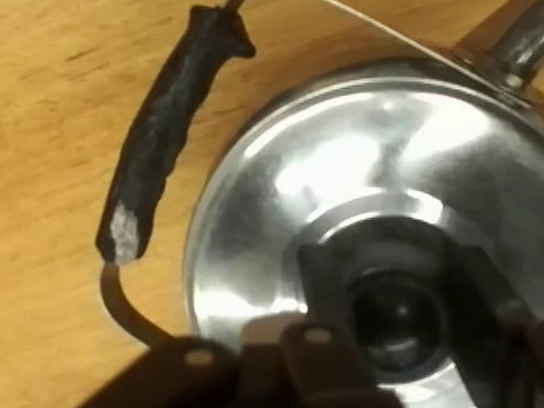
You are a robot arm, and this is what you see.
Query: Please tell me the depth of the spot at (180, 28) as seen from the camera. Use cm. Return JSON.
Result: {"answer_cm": 27.2}
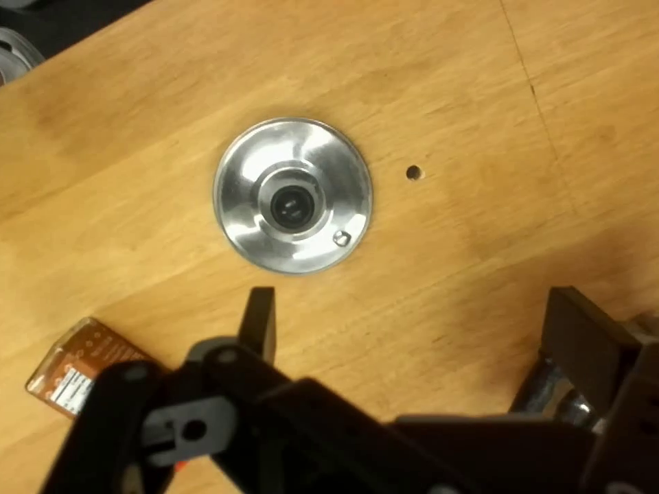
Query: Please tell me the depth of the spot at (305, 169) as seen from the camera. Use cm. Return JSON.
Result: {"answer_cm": 28.9}
